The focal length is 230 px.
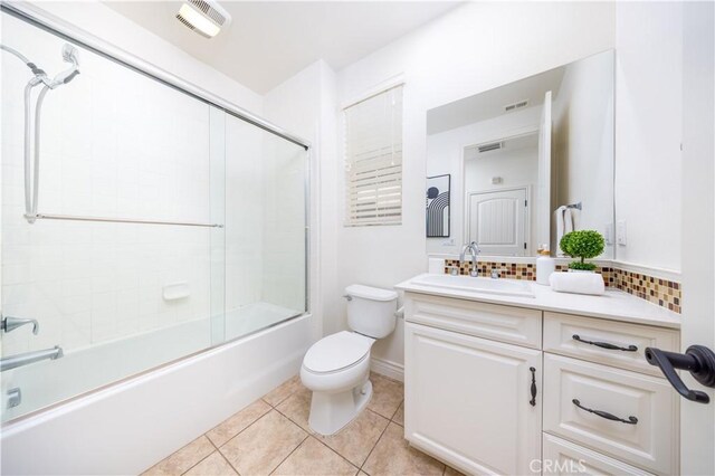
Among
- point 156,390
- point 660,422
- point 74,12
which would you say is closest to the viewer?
point 660,422

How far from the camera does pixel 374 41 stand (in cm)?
177

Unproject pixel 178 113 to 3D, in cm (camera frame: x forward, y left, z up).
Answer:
(182, 139, 97)

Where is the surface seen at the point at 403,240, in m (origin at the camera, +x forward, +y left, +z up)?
(1.70, -0.34, -0.02)

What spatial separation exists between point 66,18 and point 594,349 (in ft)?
9.92

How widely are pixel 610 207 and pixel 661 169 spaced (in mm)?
282

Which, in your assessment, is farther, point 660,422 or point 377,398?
point 377,398

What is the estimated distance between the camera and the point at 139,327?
5.37 ft

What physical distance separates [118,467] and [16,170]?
1.55m

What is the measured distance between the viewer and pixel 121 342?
4.97ft

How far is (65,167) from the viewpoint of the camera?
4.60ft

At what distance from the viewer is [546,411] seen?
825 millimetres

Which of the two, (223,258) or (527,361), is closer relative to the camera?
(527,361)

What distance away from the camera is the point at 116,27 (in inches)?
60.3

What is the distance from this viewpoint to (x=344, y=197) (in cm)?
201

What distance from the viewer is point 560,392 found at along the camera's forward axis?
807 millimetres

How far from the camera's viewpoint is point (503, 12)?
1369mm

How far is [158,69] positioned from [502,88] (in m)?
1.91

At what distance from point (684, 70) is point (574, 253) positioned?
0.90m

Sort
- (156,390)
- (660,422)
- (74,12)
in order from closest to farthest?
(660,422) < (156,390) < (74,12)

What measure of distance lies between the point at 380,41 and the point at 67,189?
2275 millimetres

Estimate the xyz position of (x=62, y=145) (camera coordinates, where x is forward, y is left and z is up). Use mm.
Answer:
(1386, 1743, 544)

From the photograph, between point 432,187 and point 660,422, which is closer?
point 660,422
